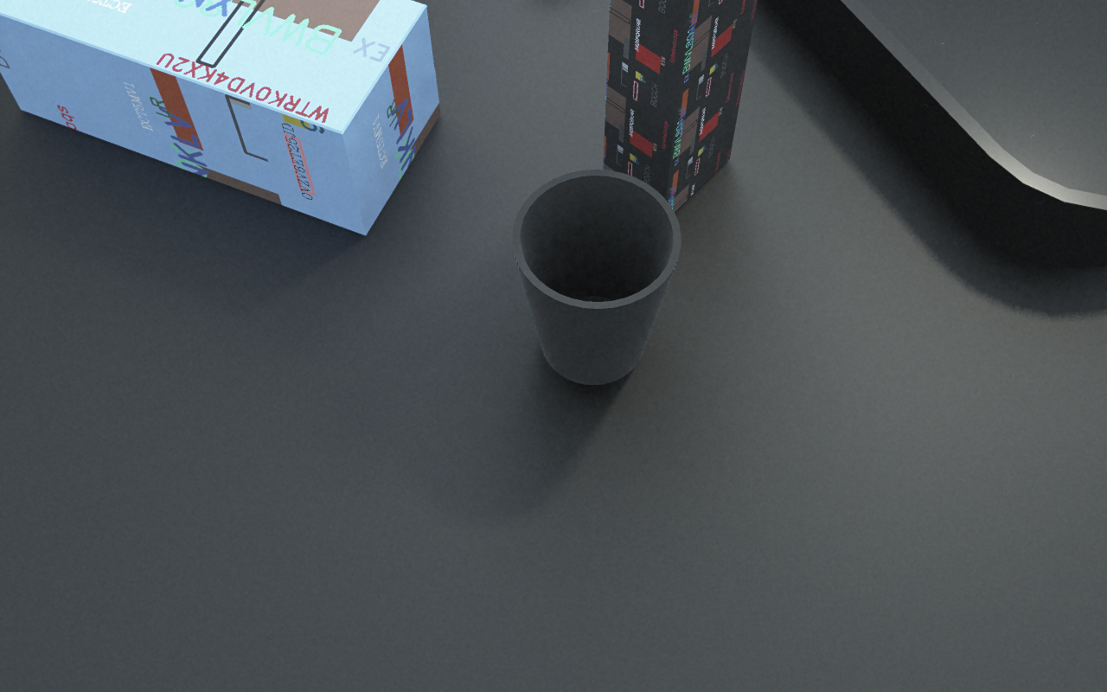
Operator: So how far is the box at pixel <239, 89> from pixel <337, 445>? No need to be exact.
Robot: about 15 cm
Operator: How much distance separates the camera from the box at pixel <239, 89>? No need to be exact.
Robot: about 54 cm
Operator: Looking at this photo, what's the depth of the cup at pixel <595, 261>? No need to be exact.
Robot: about 56 cm
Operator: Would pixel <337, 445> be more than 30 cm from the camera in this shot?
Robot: yes
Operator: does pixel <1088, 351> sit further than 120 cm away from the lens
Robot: no
